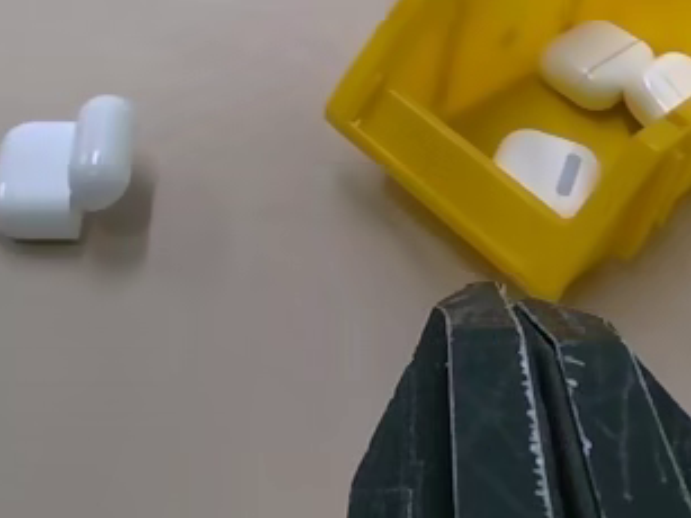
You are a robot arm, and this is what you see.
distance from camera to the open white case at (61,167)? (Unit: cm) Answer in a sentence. It's roughly 32.1 centimetres from the lens.
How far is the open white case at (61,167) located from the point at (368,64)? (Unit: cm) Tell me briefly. 11.3 centimetres
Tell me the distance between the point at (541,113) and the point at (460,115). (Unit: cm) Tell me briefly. Around 3.8 centimetres.
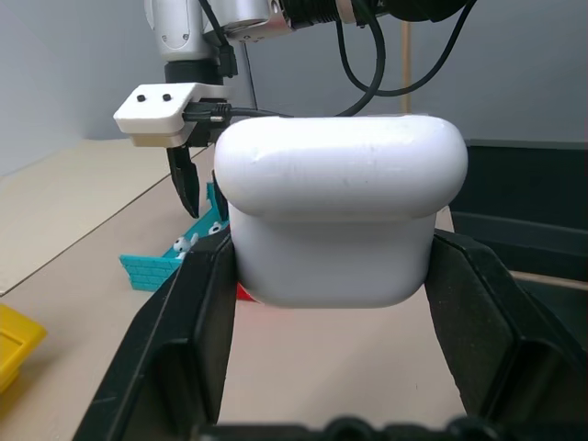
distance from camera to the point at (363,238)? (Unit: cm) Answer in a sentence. It's roughly 8.2 centimetres from the lens.
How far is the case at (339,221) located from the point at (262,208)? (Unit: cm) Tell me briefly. 1.8 centimetres
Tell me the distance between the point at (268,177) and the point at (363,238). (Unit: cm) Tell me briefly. Around 2.7 centimetres.
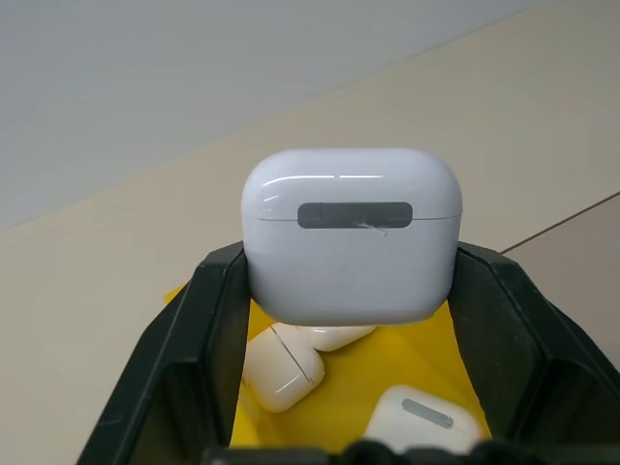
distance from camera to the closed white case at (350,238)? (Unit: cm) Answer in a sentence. It's roughly 8.3 centimetres from the lens.
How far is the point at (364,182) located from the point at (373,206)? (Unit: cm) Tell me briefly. 0.5 centimetres
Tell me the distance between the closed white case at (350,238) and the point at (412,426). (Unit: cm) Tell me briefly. Around 13.6 centimetres.
